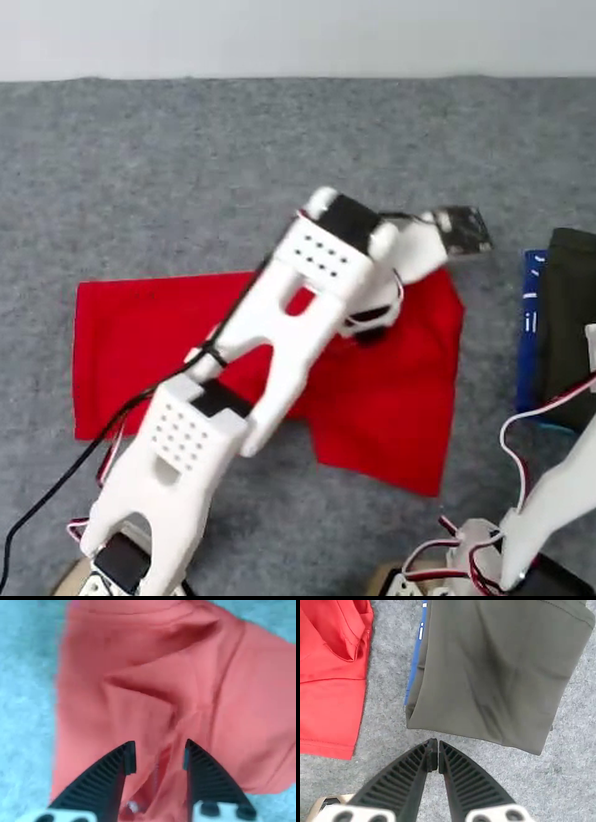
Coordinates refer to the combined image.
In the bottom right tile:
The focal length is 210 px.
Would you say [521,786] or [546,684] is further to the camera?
[521,786]

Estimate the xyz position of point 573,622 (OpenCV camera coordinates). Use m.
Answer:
(0.108, -0.080, 0.187)

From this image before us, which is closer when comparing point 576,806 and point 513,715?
point 513,715

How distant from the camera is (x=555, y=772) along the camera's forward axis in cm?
31.5

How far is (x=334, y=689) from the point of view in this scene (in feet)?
0.794

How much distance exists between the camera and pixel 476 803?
8.2 cm

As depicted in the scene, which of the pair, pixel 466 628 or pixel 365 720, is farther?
pixel 365 720

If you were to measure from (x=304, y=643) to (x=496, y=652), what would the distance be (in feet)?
0.644

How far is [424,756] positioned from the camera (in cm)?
11.6

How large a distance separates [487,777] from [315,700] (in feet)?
0.757

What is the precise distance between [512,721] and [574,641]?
0.299 ft

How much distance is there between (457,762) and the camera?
109 mm

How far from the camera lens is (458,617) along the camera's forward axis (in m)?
0.200

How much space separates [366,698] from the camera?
9.87 inches

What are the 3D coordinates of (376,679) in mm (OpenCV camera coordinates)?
(-91, -38, 249)

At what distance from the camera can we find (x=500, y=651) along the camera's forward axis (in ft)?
0.666

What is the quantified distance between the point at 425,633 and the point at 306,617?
127 mm
